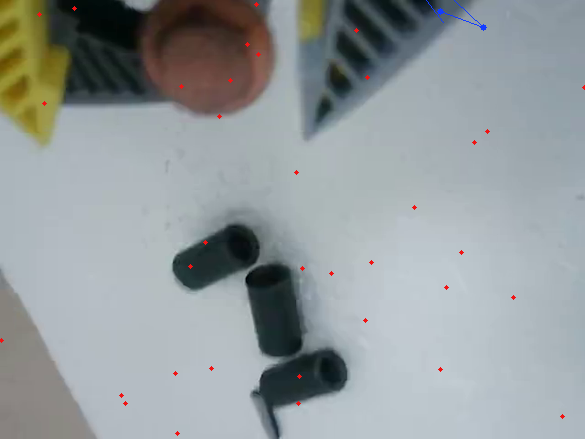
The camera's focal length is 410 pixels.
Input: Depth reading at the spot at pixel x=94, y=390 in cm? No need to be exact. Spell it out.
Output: Twenty-three centimetres.
